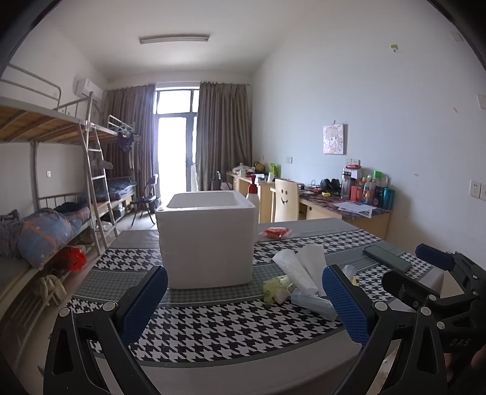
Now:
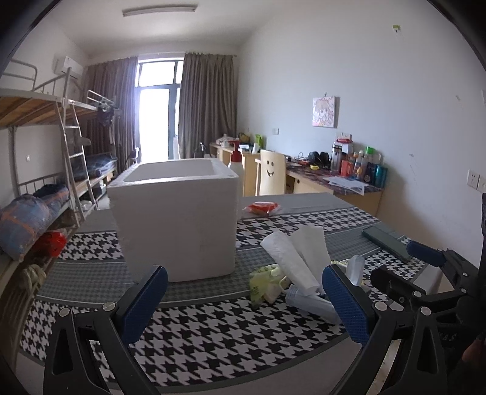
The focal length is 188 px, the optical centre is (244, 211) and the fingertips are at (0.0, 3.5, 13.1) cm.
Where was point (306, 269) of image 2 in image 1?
[308, 277]
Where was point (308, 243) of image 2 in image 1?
[310, 258]
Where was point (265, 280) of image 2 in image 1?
[275, 286]
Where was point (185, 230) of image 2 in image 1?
[214, 246]
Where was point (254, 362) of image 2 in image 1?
[265, 345]
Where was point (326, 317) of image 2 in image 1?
[325, 313]
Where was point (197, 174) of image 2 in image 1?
[221, 204]
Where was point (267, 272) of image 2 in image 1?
[277, 280]
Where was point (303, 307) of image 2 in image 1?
[305, 305]
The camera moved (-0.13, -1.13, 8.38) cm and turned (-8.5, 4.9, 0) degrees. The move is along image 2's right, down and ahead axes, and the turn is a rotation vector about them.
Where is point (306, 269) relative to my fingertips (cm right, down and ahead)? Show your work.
Match in image 1: (308, 277)
Lens distortion: too large to triangulate
Depth by eye ≈ 23.8 cm
Right of the camera ≈ 8.5 cm
Down from the camera ≈ 7.9 cm
From the fingertips = (right, down, depth) - fingertips = (8.5, 7.9, 23.8) - (0.0, 3.5, 13.1) = (8.5, 4.4, 10.7) cm
Is that point where the fingertips would close? no
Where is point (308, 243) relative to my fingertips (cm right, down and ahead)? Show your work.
Match in image 1: (310, 258)
Lens distortion: too large to triangulate
Depth by eye ≈ 27.7 cm
Right of the camera ≈ 10.0 cm
Down from the camera ≈ 5.0 cm
From the fingertips = (right, down, depth) - fingertips = (10.0, 5.0, 27.7) - (0.0, 3.5, 13.1) = (10.0, 1.5, 14.6) cm
Is that point where the fingertips would close? no
